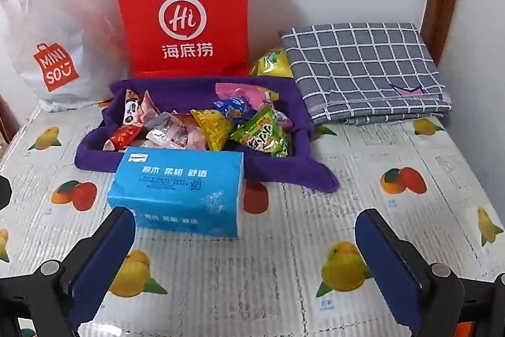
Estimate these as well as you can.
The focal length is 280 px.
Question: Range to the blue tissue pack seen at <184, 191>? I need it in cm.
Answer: 29.2 centimetres

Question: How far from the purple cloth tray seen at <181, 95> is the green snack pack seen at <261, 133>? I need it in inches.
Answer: 8.4 inches

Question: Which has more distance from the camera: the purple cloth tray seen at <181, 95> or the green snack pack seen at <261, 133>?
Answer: the purple cloth tray

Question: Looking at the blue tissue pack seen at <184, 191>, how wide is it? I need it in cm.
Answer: 9.8 centimetres

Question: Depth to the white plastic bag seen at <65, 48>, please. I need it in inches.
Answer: 16.4 inches

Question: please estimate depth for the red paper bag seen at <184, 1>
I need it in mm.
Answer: 421 millimetres

